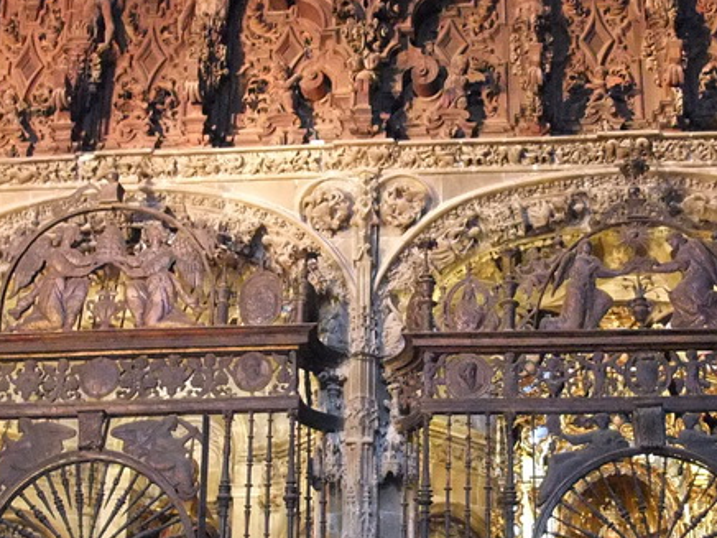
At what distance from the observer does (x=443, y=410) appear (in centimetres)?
820

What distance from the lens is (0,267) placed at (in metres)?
9.77

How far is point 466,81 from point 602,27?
114 cm

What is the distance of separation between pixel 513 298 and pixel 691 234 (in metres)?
1.34

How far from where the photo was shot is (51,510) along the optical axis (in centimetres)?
1162

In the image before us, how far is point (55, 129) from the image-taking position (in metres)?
10.1

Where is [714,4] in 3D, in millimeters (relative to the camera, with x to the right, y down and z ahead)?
(2674, -1974, 10079)

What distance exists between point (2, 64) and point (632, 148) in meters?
4.87

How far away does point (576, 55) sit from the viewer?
10.0 m

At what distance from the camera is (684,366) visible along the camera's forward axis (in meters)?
8.51

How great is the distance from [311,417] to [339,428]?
0.81ft

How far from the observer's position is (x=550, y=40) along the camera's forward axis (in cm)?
1002

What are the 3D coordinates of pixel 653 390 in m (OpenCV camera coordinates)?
(1.88, 0.78, 8.35)

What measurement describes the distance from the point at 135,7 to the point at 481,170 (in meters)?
3.11

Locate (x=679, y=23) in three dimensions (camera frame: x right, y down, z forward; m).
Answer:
(2.40, -1.82, 10.03)

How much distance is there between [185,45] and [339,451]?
11.7ft

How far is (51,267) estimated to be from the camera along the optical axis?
9333mm

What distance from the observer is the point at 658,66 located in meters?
9.76
